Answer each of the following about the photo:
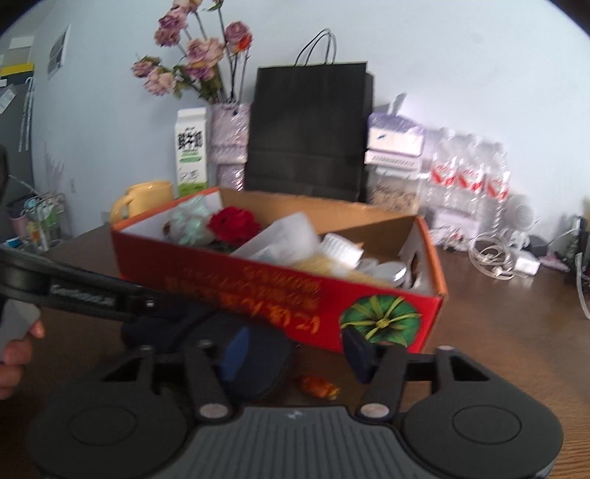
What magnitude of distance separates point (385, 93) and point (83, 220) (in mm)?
1610

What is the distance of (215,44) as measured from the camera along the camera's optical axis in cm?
40.7

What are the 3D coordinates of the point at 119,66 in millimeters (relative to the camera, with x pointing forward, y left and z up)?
(727, 732, 826)

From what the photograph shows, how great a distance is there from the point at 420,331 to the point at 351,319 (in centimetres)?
5.2

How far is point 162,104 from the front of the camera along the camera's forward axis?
729mm

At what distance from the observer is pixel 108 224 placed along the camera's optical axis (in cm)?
47.7

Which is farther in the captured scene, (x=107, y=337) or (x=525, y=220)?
(x=525, y=220)

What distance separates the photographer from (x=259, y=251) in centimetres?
24.6

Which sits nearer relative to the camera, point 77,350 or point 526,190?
point 77,350

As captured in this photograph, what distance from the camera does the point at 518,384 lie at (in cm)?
16.8

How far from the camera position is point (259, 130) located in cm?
54.6

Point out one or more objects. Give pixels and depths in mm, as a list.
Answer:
- black paper bag (308, 129): 504 mm
- small orange wrapped candy (318, 386): 171 mm
- milk carton (191, 147): 561 mm
- red cardboard box (280, 290): 204 mm
- red flower (233, 223): 290 mm

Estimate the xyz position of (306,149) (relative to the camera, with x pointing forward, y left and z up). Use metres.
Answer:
(0.520, -0.022, 0.236)

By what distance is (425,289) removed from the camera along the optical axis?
0.207 metres

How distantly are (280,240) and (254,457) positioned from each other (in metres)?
0.212

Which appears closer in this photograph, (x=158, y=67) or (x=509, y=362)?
(x=509, y=362)

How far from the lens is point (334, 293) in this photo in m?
0.189

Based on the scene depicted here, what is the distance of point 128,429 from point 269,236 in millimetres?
219
